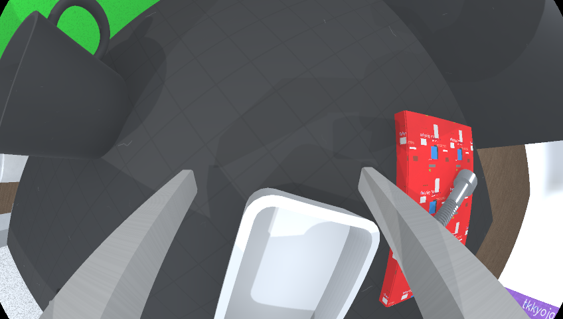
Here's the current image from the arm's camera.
The camera's distance to the tray @ [295, 259] comes out to 13.3 cm.
Of the surface at [295, 201] and the surface at [168, 159], the more distant from the viewpoint is the surface at [168, 159].
The z-distance from the camera to the bolt @ [457, 196] is 12.5 cm.
As the crow flies, the book @ [428, 180] to the bolt @ [457, 196] is 3.5 cm.
